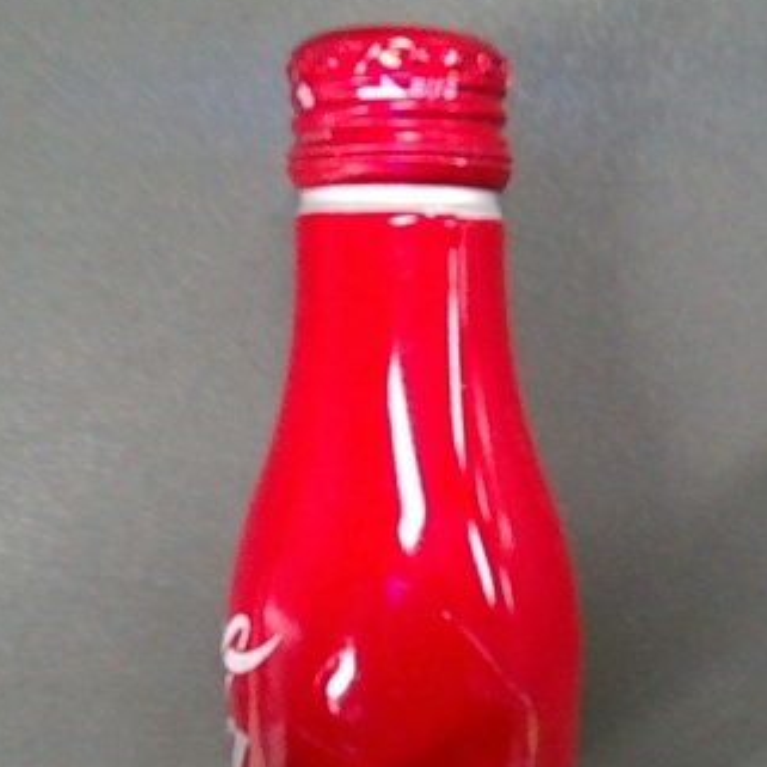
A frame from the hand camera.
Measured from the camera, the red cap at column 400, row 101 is 0.10 metres away.
